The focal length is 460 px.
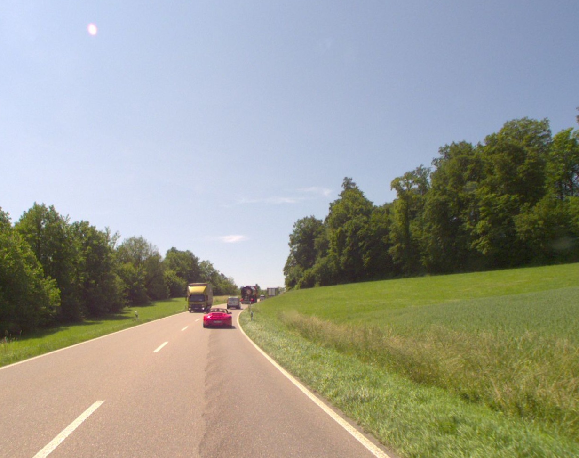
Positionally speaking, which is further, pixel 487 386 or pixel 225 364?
pixel 225 364

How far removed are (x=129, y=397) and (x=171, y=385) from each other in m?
1.24

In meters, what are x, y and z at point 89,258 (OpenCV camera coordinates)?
(-31.20, 4.17, 66.50)

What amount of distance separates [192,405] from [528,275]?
3260 inches

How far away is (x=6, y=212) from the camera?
56.0m

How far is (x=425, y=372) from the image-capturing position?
10.9 meters

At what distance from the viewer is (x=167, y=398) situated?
702 cm

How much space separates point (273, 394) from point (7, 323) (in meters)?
44.3

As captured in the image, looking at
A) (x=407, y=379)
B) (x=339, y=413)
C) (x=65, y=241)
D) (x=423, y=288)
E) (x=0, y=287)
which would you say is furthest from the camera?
(x=423, y=288)

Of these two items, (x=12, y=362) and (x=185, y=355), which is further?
(x=185, y=355)

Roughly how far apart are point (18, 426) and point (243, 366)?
647 centimetres

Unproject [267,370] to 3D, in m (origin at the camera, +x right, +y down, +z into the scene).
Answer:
(-0.56, 3.25, 10.47)

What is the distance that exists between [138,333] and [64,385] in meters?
15.5

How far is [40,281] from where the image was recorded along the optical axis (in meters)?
49.1

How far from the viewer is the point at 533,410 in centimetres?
810

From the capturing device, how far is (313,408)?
6.62m

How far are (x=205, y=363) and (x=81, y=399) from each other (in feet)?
16.2

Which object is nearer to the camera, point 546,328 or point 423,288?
point 546,328

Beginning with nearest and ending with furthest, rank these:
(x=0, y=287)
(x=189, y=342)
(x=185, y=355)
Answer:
(x=185, y=355) → (x=189, y=342) → (x=0, y=287)

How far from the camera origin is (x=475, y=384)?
32.2 feet

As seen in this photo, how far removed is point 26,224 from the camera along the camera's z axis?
5775 centimetres

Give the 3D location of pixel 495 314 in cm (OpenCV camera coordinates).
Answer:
(1003, 442, 2525)

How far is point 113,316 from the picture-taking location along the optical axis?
6649 cm
